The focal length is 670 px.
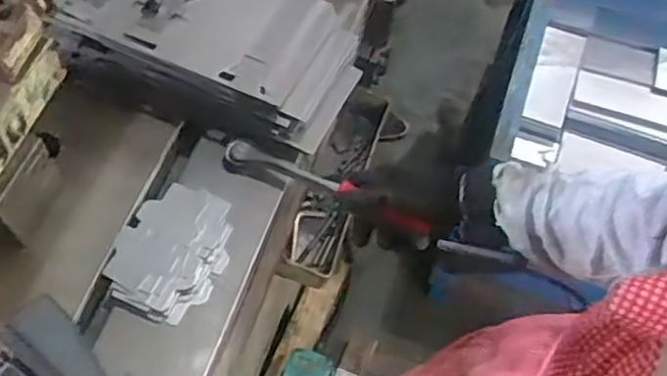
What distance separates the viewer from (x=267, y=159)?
660 millimetres

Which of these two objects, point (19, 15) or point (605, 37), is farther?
point (605, 37)

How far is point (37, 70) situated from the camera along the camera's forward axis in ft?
1.89

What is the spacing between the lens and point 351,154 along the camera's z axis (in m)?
1.01

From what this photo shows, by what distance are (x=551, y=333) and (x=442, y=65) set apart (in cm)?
170.5

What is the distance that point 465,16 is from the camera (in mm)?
2061

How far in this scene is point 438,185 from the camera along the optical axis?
2.024 feet

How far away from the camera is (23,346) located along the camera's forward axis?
1.043 feet

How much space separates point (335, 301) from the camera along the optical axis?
1.52 meters

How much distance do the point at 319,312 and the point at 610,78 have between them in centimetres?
87.9

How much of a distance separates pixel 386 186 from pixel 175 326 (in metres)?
0.23

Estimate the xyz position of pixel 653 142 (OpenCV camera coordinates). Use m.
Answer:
(0.717, -0.102, 1.492)

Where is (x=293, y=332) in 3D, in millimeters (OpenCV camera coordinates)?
(-86, 314, 1450)

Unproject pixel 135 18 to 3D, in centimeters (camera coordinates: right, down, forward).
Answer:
(-19.6, -16.8, 65.9)

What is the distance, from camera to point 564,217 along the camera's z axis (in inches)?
20.28

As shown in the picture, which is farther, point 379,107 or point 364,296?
point 364,296

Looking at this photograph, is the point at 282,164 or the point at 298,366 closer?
the point at 282,164

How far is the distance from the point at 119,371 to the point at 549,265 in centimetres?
37.5

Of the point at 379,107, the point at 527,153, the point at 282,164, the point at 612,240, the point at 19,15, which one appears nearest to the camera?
the point at 612,240

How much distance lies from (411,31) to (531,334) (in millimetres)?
1622

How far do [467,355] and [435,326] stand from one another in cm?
102.8

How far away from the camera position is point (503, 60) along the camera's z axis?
5.754 feet

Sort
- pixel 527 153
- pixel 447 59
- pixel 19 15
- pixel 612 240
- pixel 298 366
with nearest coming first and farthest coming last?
pixel 612 240 → pixel 19 15 → pixel 298 366 → pixel 527 153 → pixel 447 59
